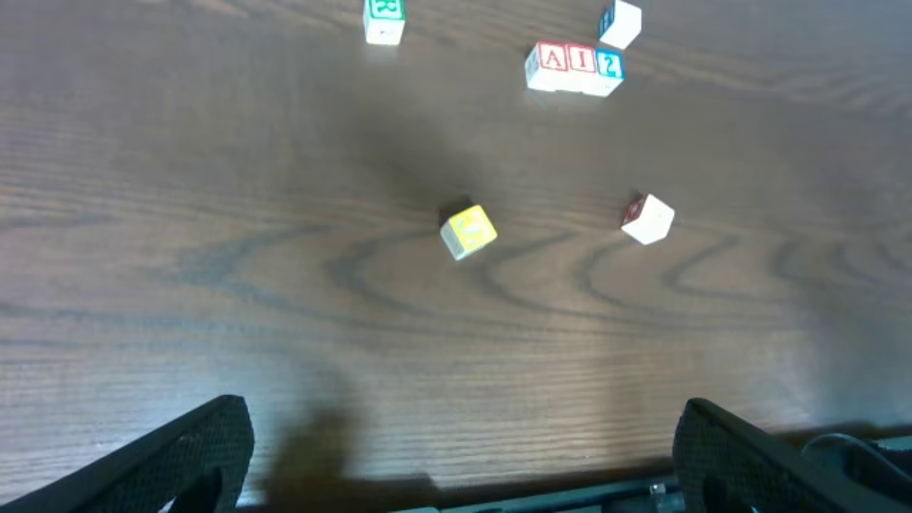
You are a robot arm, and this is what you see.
**If x-coordinates increased from the right edge toward the left edge, would the cube at (x=650, y=214) have a lower x-coordinate than the block at (x=466, y=230)?
(A) yes
(B) no**
A

**If the cube at (x=650, y=214) is nudged a bit to the left in the camera view, does the horizontal gap between it and the block at (x=466, y=230) shrink?
(A) yes
(B) no**
A

